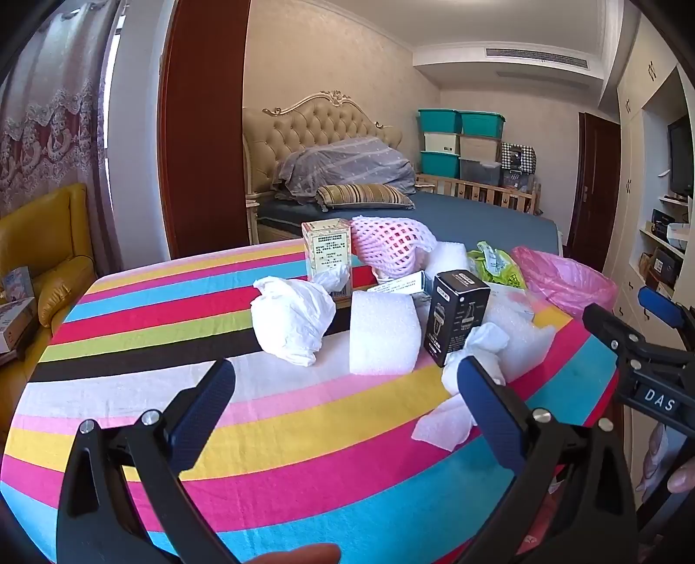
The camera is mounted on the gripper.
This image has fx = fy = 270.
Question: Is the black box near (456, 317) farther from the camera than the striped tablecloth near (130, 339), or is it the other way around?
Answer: striped tablecloth

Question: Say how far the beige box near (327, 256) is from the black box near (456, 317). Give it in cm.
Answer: 16.8

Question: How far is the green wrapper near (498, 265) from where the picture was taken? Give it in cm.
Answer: 34.0

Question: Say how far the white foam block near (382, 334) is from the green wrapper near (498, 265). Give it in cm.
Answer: 23.2

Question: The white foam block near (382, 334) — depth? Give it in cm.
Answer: 22.1

